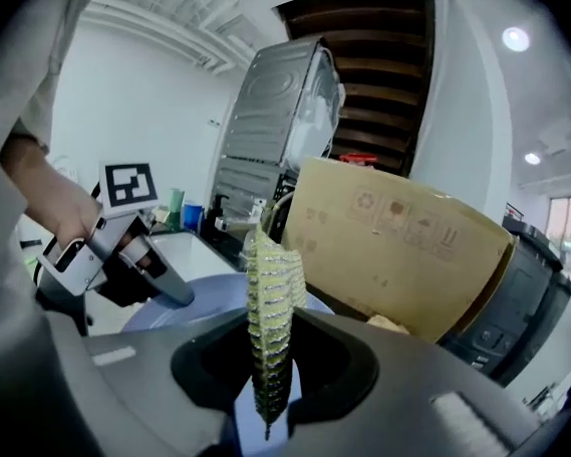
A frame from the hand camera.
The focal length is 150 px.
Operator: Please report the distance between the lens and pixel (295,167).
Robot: 73.7 cm
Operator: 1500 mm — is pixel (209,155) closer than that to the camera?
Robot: no
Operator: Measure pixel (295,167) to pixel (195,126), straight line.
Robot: 208.0 cm
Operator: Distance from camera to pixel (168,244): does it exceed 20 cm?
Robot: yes
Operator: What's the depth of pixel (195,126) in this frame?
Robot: 176.5 cm
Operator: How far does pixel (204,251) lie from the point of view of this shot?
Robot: 41.8 cm
